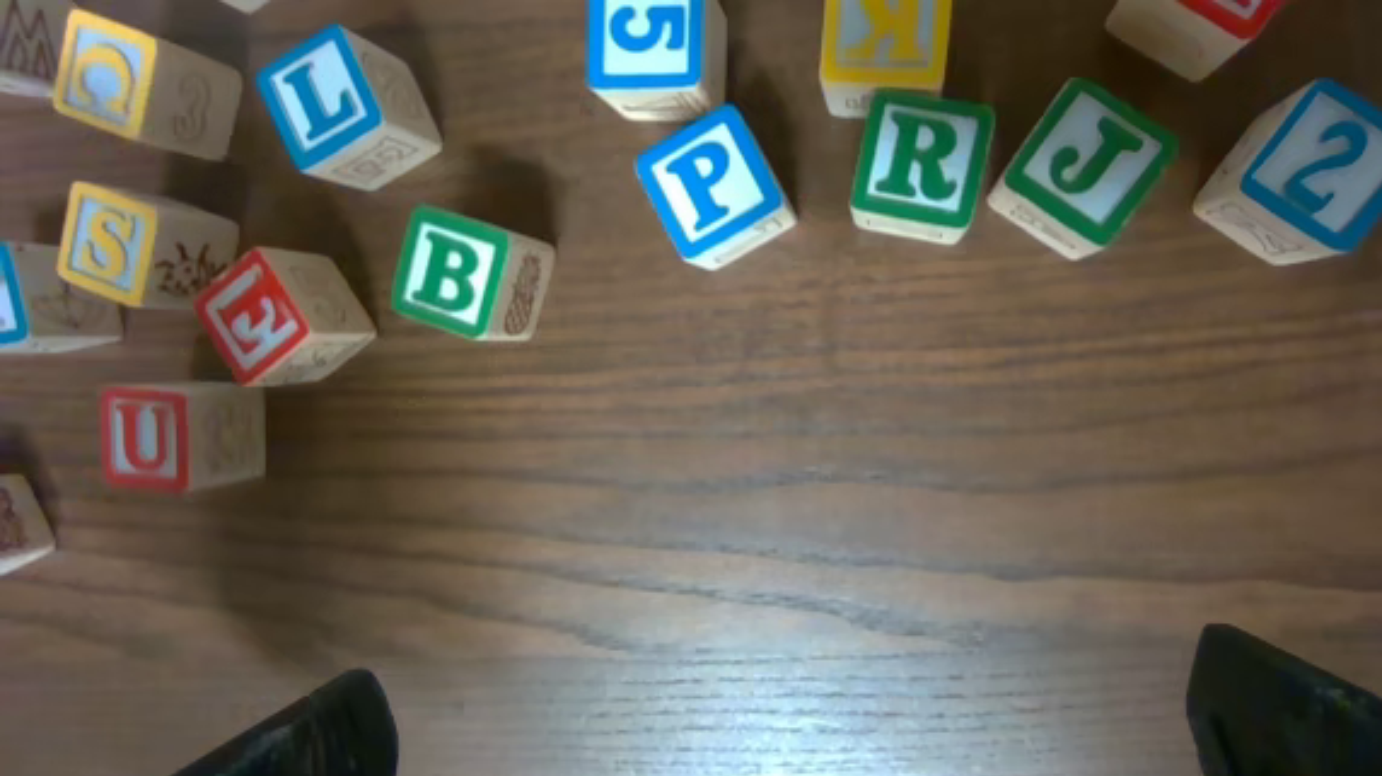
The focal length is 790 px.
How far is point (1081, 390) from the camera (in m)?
0.218
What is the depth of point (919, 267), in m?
0.221
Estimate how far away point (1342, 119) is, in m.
0.174
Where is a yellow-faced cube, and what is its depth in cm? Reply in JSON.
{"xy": [148, 250], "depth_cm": 22.6}
